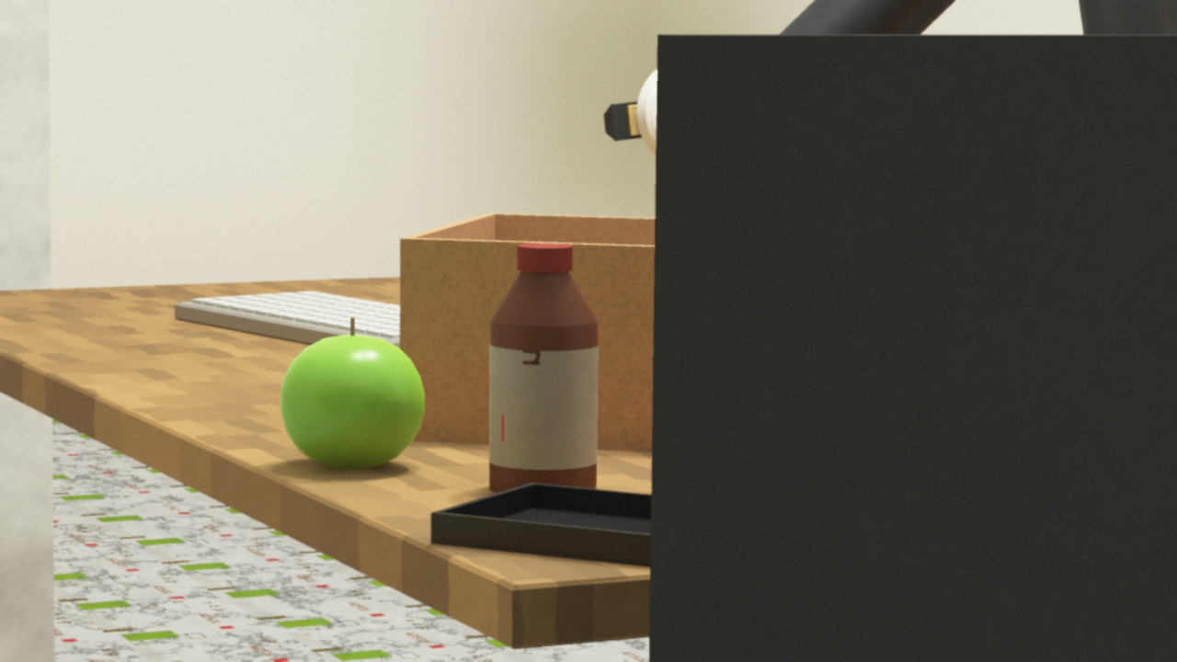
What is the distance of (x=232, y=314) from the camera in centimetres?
241.6

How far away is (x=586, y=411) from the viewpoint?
5.538ft

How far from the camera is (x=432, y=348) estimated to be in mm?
1867

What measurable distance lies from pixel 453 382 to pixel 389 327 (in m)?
0.44

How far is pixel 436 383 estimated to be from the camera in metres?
1.87

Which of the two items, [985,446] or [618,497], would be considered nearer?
[985,446]

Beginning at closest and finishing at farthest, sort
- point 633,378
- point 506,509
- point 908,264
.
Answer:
point 908,264, point 506,509, point 633,378

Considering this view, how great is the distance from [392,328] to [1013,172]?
1.03 m

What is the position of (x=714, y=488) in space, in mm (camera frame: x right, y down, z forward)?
(51, 63, 1274)

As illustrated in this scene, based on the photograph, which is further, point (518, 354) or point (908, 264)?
point (518, 354)

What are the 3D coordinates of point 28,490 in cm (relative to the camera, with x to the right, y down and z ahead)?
(-54.3, 15.5, 307.3)

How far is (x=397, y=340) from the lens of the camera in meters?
2.25

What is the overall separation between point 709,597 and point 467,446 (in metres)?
0.59

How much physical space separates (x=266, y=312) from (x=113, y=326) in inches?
5.06

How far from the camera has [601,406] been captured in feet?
6.06

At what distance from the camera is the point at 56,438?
5.87 meters

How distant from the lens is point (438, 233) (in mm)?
1921
